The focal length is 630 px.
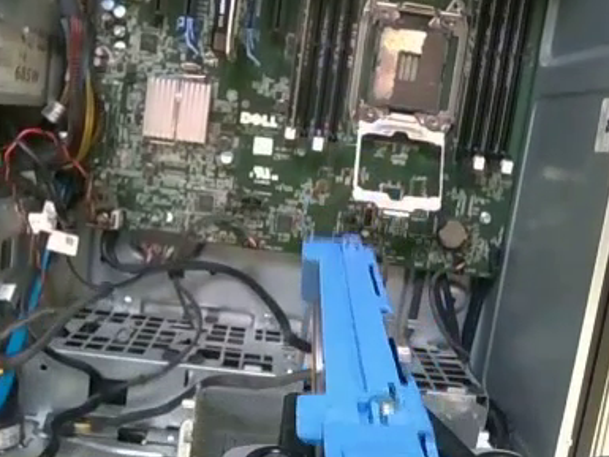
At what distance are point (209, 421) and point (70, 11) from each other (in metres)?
0.257

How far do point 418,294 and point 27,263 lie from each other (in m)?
0.285

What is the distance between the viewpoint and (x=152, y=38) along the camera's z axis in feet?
1.437

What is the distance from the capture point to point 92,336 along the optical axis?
1.389 ft

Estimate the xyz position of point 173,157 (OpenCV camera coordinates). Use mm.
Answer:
(-95, -52, 454)

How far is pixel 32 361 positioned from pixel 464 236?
309 mm

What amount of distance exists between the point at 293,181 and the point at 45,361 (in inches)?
8.10

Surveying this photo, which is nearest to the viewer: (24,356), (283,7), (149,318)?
(24,356)

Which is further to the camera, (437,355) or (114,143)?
(437,355)

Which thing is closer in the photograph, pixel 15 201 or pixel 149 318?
pixel 15 201

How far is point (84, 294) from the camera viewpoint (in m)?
0.460

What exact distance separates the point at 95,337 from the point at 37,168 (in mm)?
118

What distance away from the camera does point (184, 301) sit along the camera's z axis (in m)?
0.468

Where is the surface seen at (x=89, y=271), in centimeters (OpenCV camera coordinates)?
(-16.3, 3.2, 47.4)

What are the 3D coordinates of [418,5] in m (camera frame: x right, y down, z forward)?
(0.079, -0.156, 0.435)

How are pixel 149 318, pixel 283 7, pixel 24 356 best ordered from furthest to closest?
pixel 149 318 → pixel 283 7 → pixel 24 356

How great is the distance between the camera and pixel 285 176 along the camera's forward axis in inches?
18.07

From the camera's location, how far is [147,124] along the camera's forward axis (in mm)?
441

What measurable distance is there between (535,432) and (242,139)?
274 millimetres

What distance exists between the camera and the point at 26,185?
39.8 cm

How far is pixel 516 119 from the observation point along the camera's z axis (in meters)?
0.457

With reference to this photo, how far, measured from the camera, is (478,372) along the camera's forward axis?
1.616ft

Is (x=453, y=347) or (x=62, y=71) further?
(x=453, y=347)
